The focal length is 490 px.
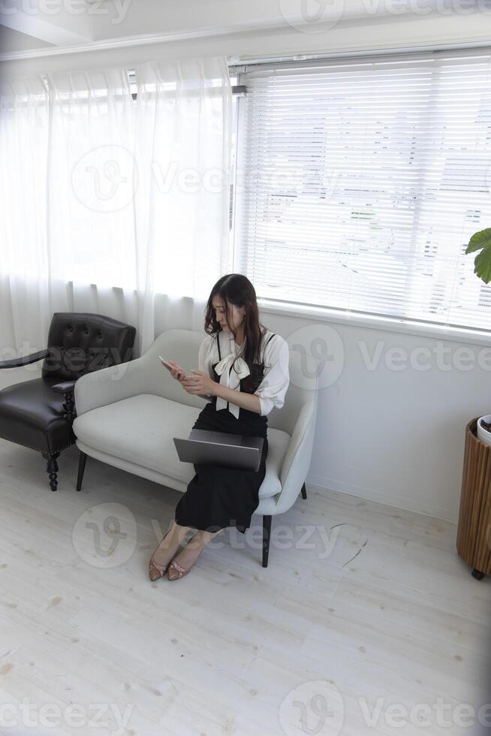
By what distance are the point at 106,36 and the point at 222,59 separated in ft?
2.54

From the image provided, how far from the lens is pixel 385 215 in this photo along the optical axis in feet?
7.95

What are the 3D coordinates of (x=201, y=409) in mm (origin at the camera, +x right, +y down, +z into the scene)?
(-250, 237, 2793)

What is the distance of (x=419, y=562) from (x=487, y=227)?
5.12 ft

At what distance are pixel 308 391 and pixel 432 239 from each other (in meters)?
0.94

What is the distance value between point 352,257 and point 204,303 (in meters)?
0.88

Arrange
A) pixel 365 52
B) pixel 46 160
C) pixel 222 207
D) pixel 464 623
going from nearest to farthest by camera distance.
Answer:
pixel 464 623
pixel 365 52
pixel 222 207
pixel 46 160

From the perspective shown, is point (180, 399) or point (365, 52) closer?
point (365, 52)

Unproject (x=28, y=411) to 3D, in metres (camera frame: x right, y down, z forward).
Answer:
(-1.15, 0.23, 2.61)

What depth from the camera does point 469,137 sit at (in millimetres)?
2189

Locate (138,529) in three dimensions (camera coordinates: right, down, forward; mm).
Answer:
(-518, 780, 2381)

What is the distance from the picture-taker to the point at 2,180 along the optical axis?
343 cm

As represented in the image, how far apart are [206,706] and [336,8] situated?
2809mm

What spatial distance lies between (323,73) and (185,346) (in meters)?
1.56

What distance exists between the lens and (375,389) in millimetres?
2572

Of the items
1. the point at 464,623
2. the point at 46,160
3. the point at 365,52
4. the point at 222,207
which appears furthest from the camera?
the point at 46,160

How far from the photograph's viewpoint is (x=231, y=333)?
7.29ft

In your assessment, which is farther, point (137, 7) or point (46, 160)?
point (46, 160)

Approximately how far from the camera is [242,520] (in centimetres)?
201

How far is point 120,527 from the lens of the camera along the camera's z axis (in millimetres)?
2385

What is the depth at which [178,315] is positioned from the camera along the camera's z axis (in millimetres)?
2998

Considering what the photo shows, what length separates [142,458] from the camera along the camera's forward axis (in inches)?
91.0

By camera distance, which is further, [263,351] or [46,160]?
[46,160]
